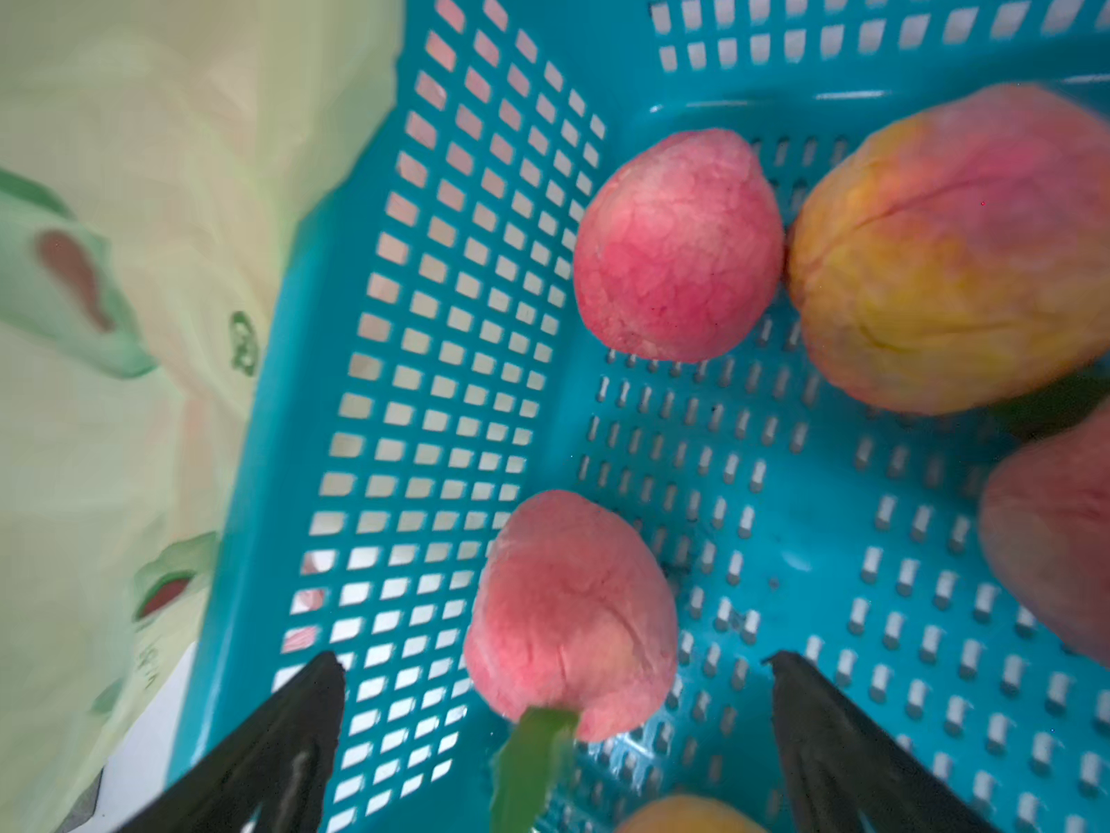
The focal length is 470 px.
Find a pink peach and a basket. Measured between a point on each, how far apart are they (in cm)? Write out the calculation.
Pink peach: pixel (570, 613), depth ≈ 12.4 cm
Basket: pixel (456, 360), depth ≈ 15.4 cm
Difference across the image ≈ 7.5 cm
Depth difference = 15.4 − 12.4 = 3.0 cm
Straight-line distance = √(difference across the image² + depth difference²) = √(7.5² + 3.0²) = 8.1 cm
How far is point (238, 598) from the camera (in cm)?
11.9
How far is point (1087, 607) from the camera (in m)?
0.089
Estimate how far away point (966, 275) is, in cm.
9.1
